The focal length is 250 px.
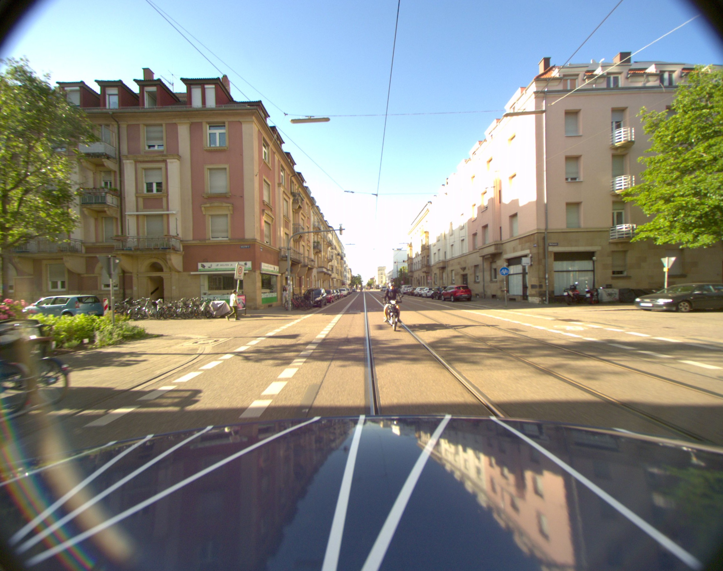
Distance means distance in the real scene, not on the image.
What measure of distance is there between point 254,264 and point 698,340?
20.4 metres

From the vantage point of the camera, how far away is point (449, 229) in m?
36.4

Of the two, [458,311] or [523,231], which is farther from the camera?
[523,231]

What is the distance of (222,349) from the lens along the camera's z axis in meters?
7.38

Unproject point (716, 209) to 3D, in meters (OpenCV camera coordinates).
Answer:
(18.12, -4.05, 13.00)

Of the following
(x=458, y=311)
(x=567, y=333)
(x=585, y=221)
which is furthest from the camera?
(x=585, y=221)

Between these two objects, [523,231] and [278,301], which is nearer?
[523,231]

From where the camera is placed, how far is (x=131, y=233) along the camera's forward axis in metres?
17.8

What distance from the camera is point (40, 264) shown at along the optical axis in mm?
17868

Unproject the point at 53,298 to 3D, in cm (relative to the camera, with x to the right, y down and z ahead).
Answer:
(-2180, 70, 1789)

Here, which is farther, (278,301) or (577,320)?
(278,301)

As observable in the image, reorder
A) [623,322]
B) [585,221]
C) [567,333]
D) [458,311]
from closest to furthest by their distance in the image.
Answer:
[567,333], [623,322], [458,311], [585,221]

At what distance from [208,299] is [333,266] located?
42673 millimetres

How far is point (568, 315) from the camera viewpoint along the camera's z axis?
12.4 m

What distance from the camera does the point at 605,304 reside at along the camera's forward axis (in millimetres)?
16639

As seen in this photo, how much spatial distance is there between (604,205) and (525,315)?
12.4 metres

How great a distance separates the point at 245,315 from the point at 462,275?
2621 cm

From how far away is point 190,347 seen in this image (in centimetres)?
776

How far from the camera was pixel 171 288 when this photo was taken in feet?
58.5

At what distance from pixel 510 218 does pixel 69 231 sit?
2529cm

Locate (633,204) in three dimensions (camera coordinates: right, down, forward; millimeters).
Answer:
(18777, -5817, 17656)

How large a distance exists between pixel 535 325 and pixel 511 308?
730 centimetres

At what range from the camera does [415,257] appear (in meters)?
60.6
